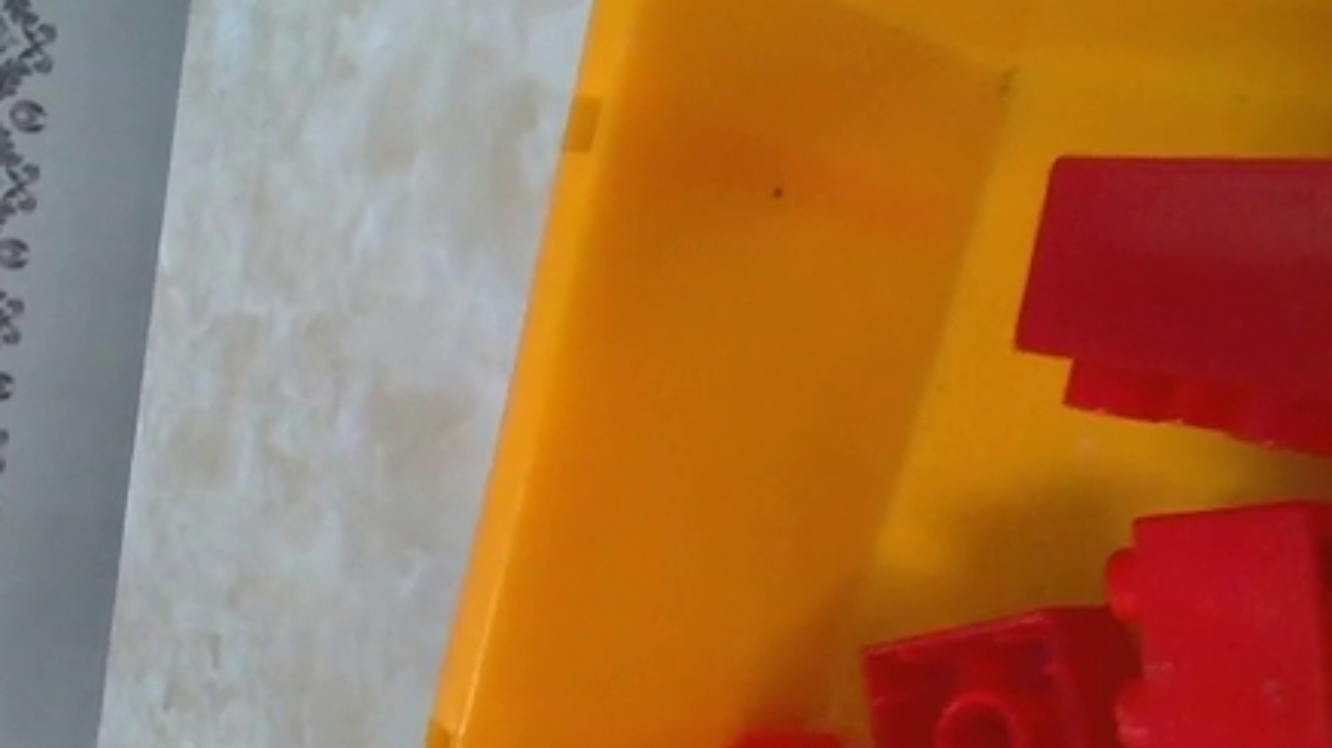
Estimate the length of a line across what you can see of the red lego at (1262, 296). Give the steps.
Physical span: about 2.5 cm
Opposite edges: (1251, 439), (1274, 160)
Span in pixels = sqrt((1274 - 1251)^2 + (439 - 160)^2) = 280 px
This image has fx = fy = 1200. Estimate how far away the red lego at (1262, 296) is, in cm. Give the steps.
Depth = focal length * physical span / span in pixels = 1200 * 2.5 / 280 = 10.7 cm
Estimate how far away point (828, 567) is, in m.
0.199
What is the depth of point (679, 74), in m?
0.151
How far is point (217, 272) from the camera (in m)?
0.447
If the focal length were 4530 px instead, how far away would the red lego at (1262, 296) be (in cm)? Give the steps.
Depth = focal length * physical span / span in pixels = 4530 * 2.5 / 280 = 40.4 cm
